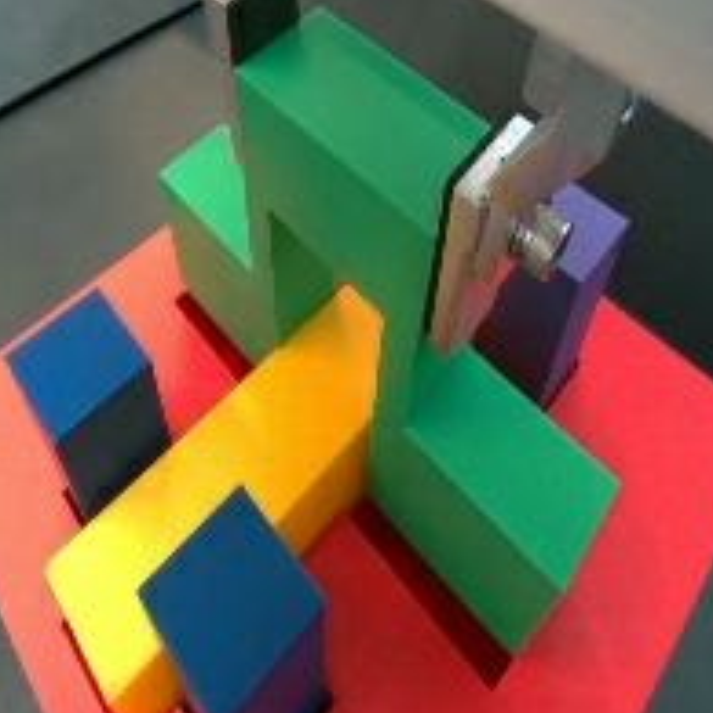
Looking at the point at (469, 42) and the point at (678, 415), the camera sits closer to the point at (678, 415).
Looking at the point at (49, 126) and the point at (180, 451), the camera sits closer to the point at (180, 451).
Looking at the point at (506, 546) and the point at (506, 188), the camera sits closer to the point at (506, 188).
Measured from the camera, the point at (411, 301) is 5.0 inches away.
